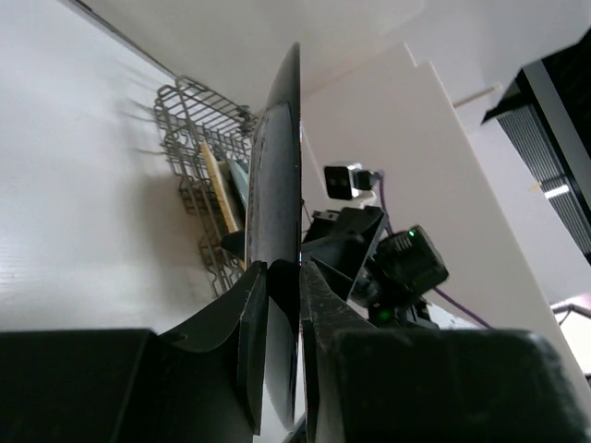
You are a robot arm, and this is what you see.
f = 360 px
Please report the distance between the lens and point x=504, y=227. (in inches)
32.3 inches

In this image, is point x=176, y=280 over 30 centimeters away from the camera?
Yes

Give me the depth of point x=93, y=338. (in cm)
3.4 centimeters

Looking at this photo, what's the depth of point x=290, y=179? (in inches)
5.7 inches

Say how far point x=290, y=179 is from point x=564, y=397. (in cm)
12.1 centimeters

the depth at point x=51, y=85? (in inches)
16.7 inches

